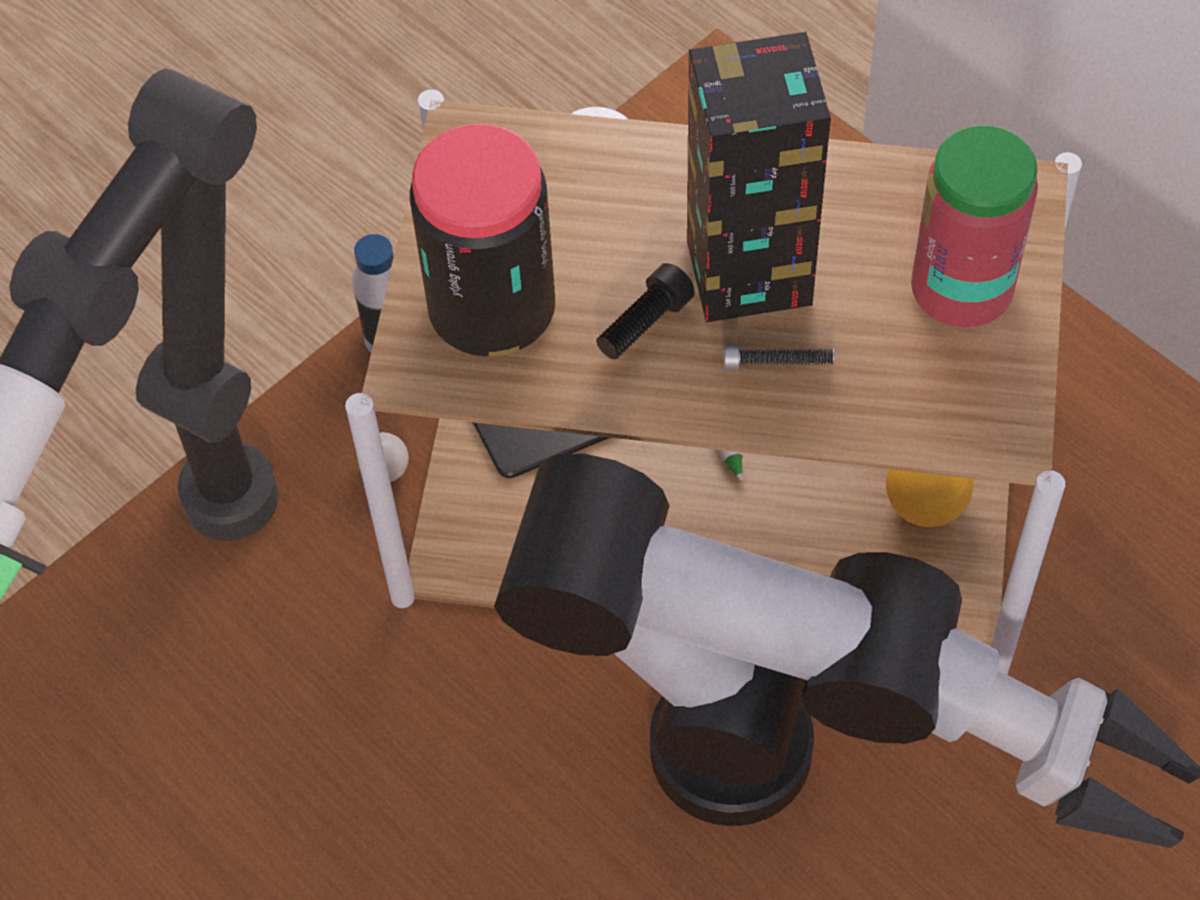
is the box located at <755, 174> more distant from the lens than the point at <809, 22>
No
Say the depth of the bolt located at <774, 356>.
4.9 feet
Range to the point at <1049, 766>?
4.9 feet
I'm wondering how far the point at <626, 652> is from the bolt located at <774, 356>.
0.7 feet
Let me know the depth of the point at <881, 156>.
5.2 feet
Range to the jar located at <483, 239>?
4.6 feet
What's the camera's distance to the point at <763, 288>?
4.9 feet
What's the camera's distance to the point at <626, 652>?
4.9 feet
